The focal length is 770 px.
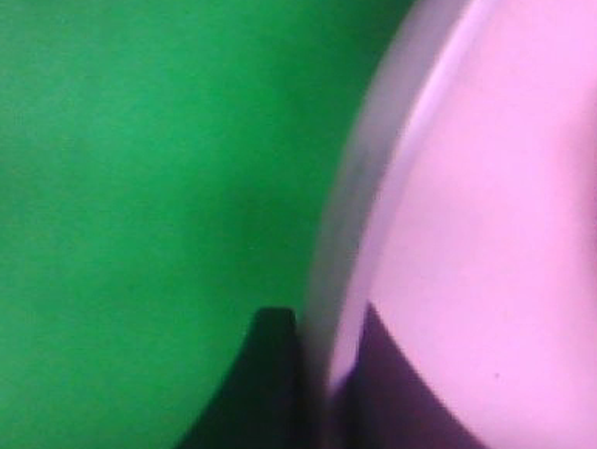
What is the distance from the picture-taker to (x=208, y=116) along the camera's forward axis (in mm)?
207

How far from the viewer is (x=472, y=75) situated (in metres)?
0.116

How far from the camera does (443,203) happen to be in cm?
12.1

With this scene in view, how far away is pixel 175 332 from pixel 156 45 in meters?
0.079

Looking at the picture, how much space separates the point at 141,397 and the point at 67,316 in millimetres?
32

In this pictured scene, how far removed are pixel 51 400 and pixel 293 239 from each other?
0.254ft

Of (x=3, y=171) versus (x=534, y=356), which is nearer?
(x=534, y=356)

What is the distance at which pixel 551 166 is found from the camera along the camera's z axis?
130 millimetres

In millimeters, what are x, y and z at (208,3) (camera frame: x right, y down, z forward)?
(-24, -58, 199)

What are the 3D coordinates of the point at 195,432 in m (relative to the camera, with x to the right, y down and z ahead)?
(-0.011, 0.022, 0.084)

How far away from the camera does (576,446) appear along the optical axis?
145mm

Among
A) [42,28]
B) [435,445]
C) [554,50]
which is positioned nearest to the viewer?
[435,445]

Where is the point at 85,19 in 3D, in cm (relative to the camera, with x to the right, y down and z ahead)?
(-5.2, -5.0, 18.7)

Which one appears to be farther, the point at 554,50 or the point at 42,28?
the point at 42,28

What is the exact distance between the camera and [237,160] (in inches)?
8.41

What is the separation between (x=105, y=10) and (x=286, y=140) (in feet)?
0.200

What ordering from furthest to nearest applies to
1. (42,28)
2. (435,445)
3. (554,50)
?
(42,28) → (554,50) → (435,445)

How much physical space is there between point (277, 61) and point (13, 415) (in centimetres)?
11.5

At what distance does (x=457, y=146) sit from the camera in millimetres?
119

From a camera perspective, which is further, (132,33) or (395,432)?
(132,33)

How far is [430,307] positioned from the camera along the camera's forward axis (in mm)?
125

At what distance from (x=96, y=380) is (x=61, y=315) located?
0.021 m

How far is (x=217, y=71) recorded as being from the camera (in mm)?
205
